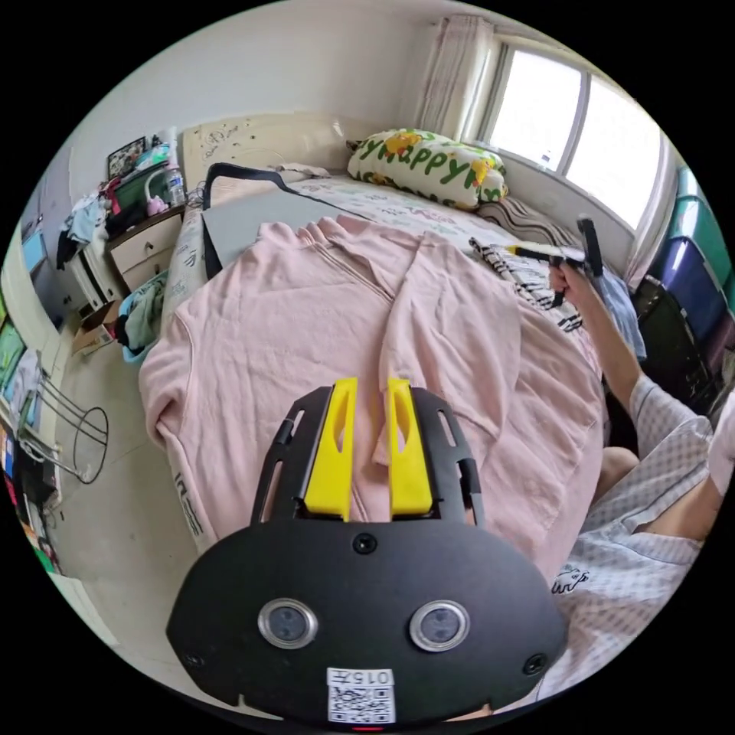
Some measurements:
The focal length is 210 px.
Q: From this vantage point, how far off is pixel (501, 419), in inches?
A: 8.4 inches
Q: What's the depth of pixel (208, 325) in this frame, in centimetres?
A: 24.3 centimetres
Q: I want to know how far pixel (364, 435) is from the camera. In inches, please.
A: 7.3 inches
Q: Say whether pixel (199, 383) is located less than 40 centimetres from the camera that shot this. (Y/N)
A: Y
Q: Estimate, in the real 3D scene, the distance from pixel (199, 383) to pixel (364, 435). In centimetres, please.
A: 19.2 centimetres
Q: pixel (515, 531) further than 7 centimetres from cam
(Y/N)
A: Y
